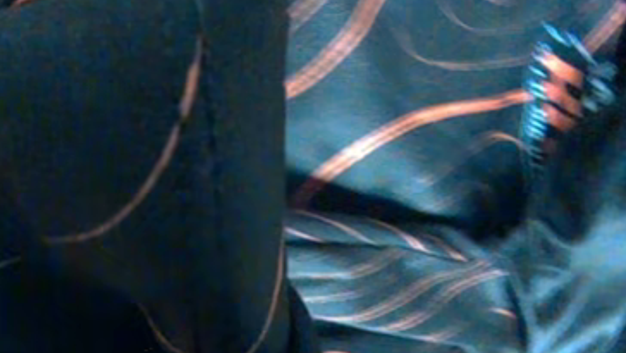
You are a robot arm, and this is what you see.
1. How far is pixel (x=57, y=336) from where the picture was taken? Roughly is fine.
11cm
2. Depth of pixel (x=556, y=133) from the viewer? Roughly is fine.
18cm
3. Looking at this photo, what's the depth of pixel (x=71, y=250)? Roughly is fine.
8cm
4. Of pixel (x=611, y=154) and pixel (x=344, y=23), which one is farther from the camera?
pixel (x=611, y=154)
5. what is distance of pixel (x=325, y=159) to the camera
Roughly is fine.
14cm
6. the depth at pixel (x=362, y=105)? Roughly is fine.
14cm
